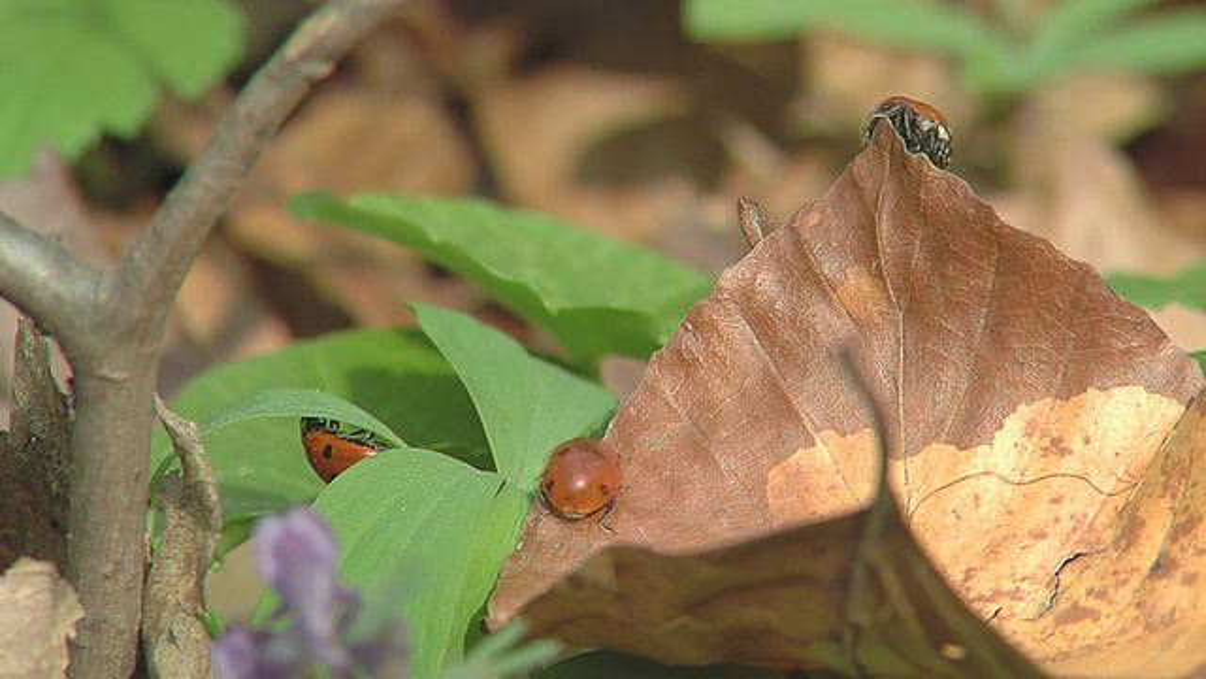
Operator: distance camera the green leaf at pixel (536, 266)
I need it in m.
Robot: 0.218 m
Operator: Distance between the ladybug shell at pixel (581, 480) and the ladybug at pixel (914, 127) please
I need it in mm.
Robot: 45 mm
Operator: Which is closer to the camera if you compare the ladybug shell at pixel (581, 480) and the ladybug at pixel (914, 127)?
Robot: the ladybug shell
